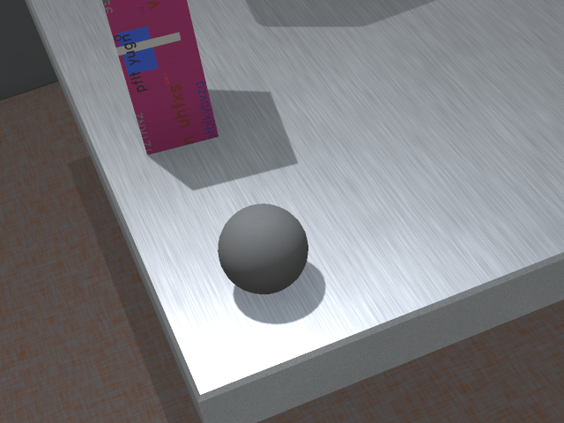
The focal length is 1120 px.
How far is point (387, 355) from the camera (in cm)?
48.8
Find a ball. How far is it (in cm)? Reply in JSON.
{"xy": [263, 248], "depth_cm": 47.4}
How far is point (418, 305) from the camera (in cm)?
48.2
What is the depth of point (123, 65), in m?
0.552
